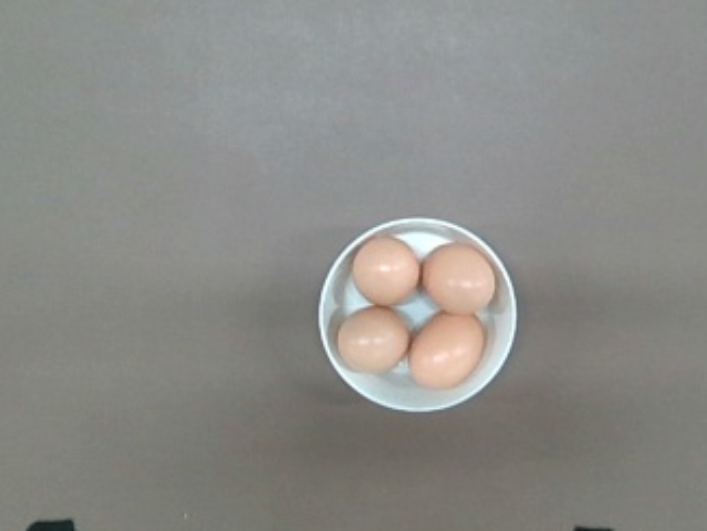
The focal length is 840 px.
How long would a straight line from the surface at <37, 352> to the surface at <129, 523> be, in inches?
Best guess: 5.2in.
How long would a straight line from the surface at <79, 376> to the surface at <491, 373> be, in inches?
Best guess: 10.8in.
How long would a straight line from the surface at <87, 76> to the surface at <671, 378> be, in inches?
Best guess: 16.9in.
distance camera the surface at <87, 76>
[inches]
The depth is 21.4in.
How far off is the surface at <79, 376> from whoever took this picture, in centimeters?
57.1cm from the camera.
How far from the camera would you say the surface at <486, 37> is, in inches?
Around 20.7in.
